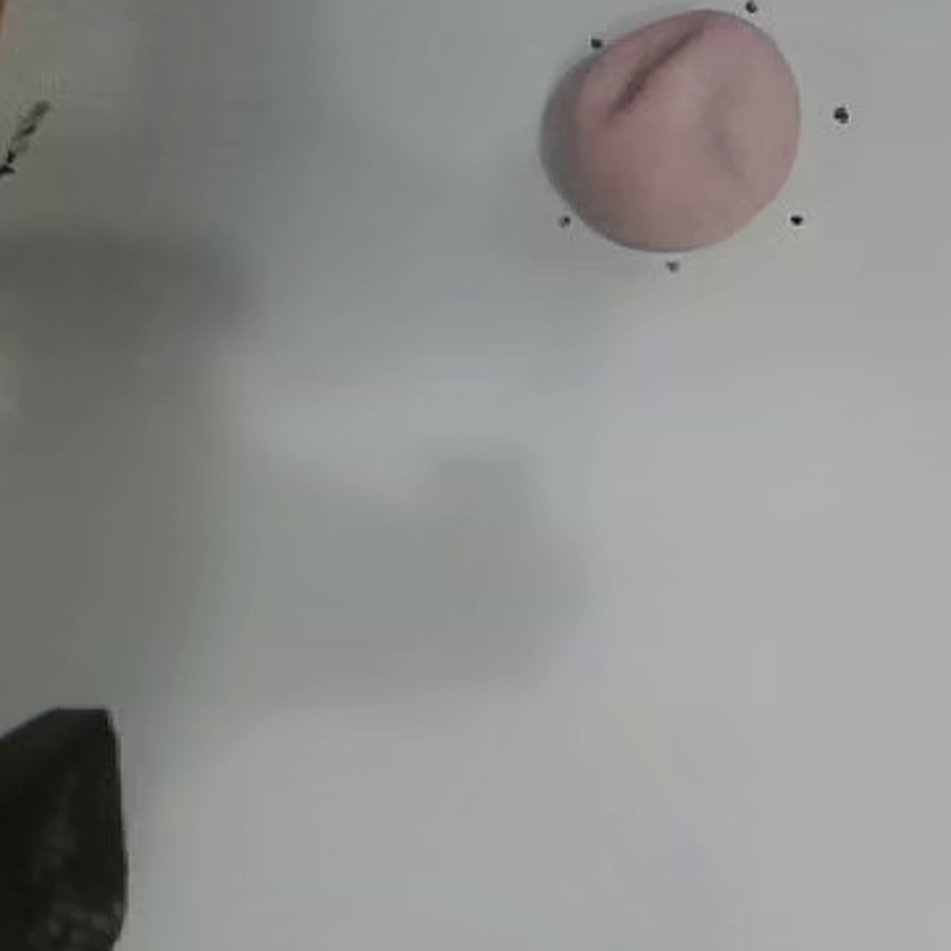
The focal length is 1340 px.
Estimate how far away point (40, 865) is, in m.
0.10
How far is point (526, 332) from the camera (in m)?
0.39
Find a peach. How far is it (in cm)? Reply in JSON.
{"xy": [673, 127], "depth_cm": 36.2}
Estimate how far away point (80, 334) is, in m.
0.40
